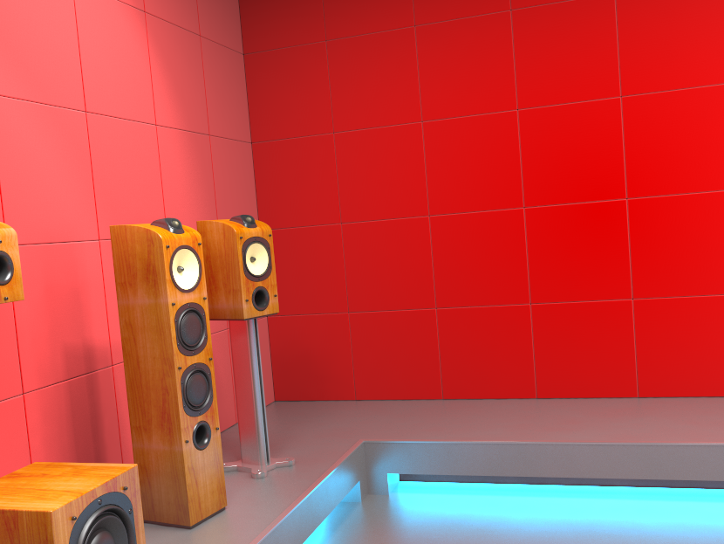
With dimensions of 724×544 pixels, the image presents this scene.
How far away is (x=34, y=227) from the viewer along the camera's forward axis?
2.68 m

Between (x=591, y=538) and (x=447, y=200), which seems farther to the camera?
(x=447, y=200)

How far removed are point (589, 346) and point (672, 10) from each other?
167cm

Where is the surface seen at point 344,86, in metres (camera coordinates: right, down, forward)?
(-0.10, -1.01, 4.24)

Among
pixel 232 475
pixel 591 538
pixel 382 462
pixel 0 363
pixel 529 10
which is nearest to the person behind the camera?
pixel 0 363

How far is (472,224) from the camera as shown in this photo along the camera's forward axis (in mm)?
4093

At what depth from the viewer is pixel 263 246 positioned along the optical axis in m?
3.15

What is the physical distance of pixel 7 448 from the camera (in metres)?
2.49

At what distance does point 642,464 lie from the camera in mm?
3163

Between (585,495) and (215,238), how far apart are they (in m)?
1.90

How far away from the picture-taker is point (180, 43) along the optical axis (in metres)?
3.73

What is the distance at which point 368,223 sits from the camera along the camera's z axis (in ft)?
14.0

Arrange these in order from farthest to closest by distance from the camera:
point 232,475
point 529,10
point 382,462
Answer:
point 529,10 → point 382,462 → point 232,475

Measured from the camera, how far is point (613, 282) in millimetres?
3906

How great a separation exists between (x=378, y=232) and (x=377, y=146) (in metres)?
0.47

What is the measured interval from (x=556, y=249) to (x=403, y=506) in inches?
60.4

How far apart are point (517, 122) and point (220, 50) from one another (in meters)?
1.61

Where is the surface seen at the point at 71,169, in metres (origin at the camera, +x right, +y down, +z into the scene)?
(-1.09, -0.38, 2.89)

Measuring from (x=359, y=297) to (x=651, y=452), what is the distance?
176 cm

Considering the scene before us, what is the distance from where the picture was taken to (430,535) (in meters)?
3.01

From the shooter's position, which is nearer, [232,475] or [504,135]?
[232,475]

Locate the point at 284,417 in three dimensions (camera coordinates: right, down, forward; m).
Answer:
(-0.41, 0.77, 4.08)

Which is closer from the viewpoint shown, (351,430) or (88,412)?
(88,412)
